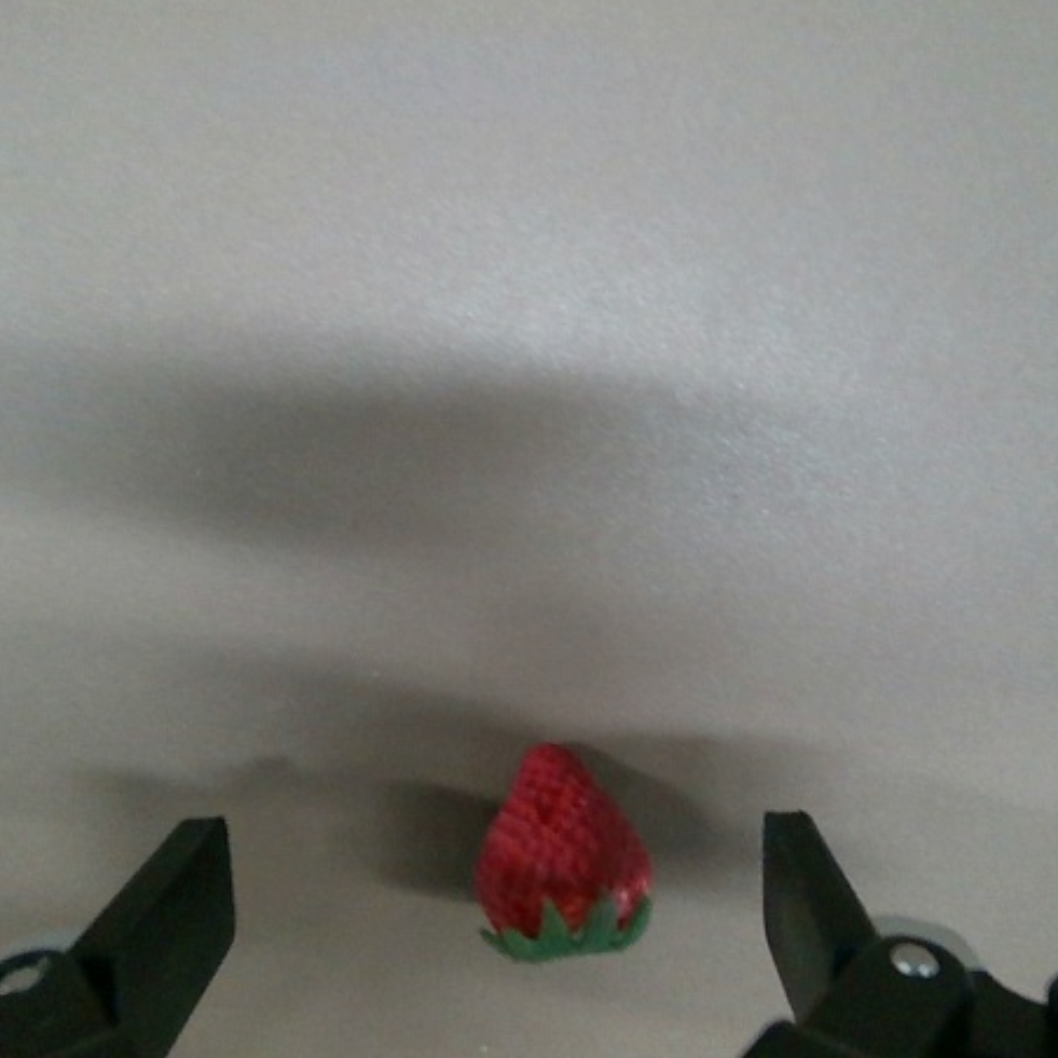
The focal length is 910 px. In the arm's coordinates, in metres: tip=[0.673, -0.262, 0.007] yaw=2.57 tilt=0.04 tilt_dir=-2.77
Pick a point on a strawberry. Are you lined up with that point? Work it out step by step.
Strawberry: pixel (565, 864)
Spot straight below the gripper: (498, 829)
Offset right in the picture ≈ 0.012 m
Offset up in the picture ≈ 0.000 m
Picture right, in the arm's axes = (cos(yaw), sin(yaw)) = (cos(2.57), sin(2.57)) = (-0.841, 0.541)
Picture up, in the arm's axes = (-sin(yaw), cos(yaw)) = (-0.541, -0.841)
Move = offset right · picture right + offset up · picture up = 0.012 · (-0.841, 0.541) + 0.000 · (-0.541, -0.841) = (-0.010, 0.006) m
Target = tip + move = (0.673, -0.262) + (-0.010, 0.006) = (0.663, -0.256) m
Distance to move = √((-0.010)² + 0.006²) = 0.012 m
Lined up (within 0.02 m)? 0.012 < 0.02, so yes
